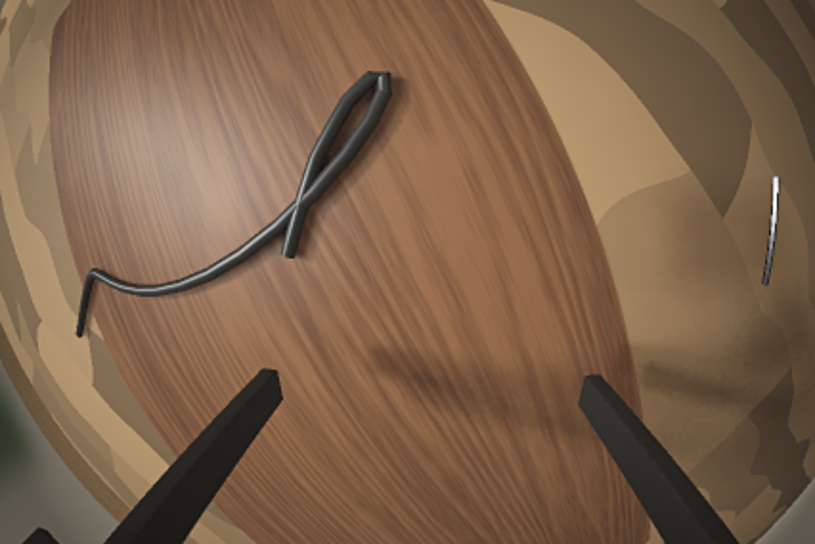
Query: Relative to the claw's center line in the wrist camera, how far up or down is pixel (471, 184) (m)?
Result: up: 0.063
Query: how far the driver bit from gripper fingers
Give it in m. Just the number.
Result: 0.194
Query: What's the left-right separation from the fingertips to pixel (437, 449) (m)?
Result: right: 0.003
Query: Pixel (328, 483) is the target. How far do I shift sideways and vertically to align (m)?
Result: left: 0.054 / down: 0.082
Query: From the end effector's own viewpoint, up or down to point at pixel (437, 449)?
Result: down
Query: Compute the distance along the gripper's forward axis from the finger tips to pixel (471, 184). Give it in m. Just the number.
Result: 0.032
